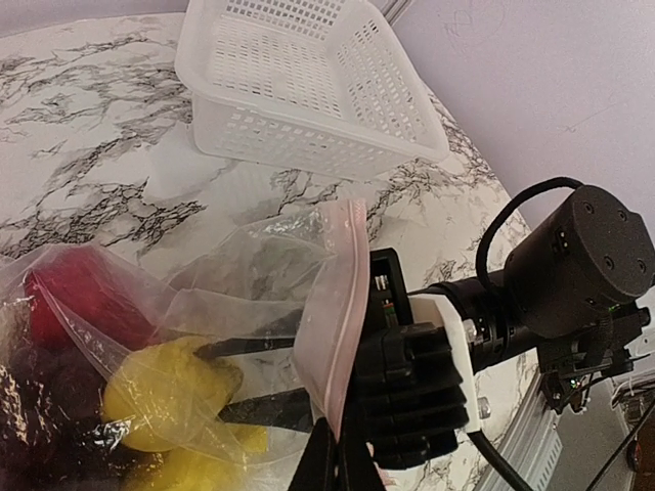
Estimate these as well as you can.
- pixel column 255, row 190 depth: 0.313 m
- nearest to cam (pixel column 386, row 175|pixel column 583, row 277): pixel column 583, row 277
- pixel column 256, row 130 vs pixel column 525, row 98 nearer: pixel column 256, row 130
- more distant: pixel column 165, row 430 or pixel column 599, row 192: pixel column 165, row 430
